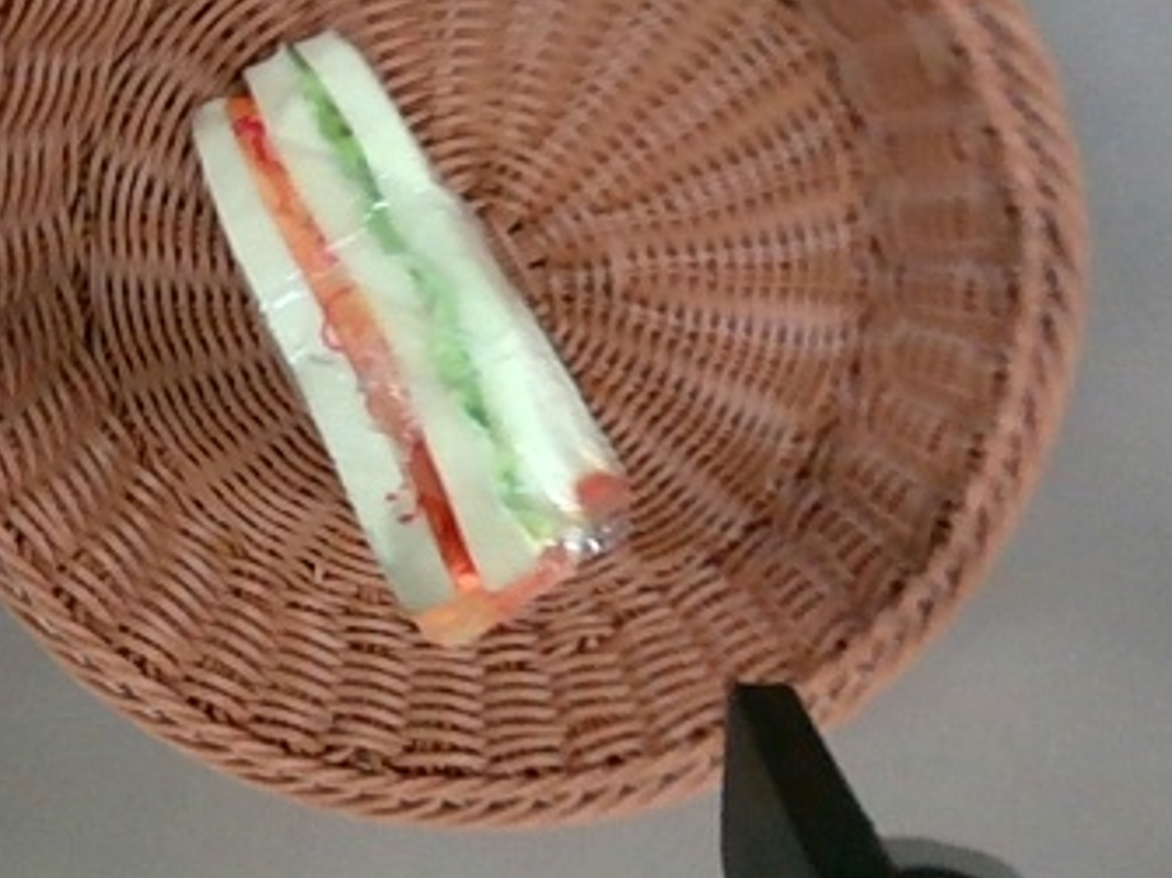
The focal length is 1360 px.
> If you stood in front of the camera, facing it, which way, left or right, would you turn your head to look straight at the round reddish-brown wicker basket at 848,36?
Left.
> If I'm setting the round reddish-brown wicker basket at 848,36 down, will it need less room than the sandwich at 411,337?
No.
